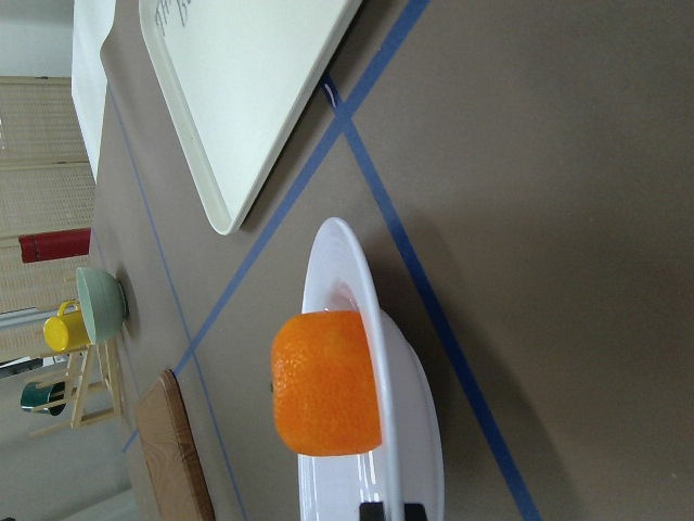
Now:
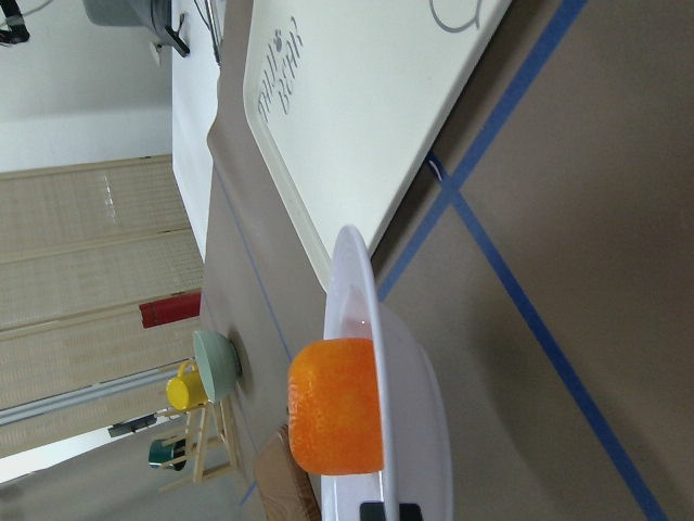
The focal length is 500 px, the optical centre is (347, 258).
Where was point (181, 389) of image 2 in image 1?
[60, 329]
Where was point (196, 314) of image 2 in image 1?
[86, 252]
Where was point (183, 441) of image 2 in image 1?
[62, 384]
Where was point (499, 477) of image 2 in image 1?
hidden
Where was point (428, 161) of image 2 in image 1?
[324, 84]
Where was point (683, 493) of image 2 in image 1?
[529, 433]
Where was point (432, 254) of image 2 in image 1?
[320, 188]
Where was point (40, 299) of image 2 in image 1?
out of view
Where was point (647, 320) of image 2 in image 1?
[515, 259]
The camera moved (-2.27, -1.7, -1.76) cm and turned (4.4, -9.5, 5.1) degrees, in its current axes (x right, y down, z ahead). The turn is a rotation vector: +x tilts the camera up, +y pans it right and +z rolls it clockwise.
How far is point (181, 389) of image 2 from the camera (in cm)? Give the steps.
In image 1: (60, 329)
Lens distortion: small
Corrected for the turn = (60, 329) rotated by (-4.4, 9.5, -5.1) degrees = (166, 382)
Shift in x = 166 − 181 = -15 px
Pixels from centre = 166 − 347 = -181 px
Depth = (focal length × move right − pixels from centre × move ahead) ÷ shift = (500 × (-2.27) − (-181) × (-1.76)) ÷ (-15) = (-1135 − 318.56) ÷ (-15) = -1453.56 ÷ (-15) = 96.9 cm
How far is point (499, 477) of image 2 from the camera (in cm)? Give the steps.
In image 1: hidden, so can't triangulate
Depth by eye ≈ 30.0 cm
